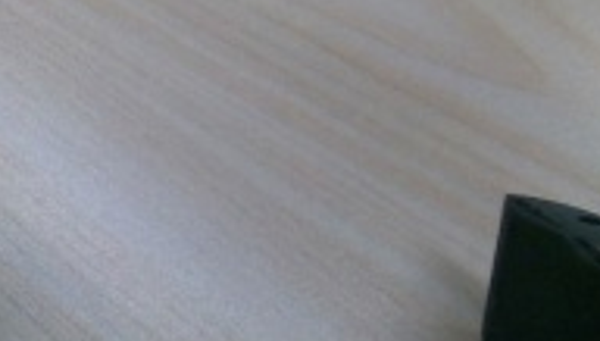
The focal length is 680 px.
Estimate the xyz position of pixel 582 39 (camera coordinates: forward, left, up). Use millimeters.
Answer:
(143, -52, 25)

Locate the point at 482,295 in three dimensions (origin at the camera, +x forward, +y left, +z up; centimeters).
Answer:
(11.1, -2.7, -1.9)

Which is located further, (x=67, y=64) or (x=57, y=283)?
(x=67, y=64)

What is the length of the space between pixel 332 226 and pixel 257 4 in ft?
0.160

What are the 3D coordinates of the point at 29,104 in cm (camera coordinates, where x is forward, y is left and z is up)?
(11.5, 4.8, 1.2)

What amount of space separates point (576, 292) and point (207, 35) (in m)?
0.077

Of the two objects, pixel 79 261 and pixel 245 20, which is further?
pixel 245 20

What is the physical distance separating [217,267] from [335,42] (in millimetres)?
51

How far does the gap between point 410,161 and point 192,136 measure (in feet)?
0.122

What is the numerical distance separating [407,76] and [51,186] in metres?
0.067

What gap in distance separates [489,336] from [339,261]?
0.078 feet

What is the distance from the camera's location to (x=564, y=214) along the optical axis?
88 millimetres

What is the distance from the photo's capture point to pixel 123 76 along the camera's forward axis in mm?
121

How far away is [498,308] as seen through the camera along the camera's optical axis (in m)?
0.094

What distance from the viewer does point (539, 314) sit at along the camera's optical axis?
0.086 metres

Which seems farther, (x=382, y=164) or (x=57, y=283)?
(x=382, y=164)

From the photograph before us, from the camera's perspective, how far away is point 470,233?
0.117 m

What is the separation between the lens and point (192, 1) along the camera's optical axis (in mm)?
133

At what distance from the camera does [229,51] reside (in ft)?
0.419

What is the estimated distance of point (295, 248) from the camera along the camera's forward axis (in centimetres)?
10.9

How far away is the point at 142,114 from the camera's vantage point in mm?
117
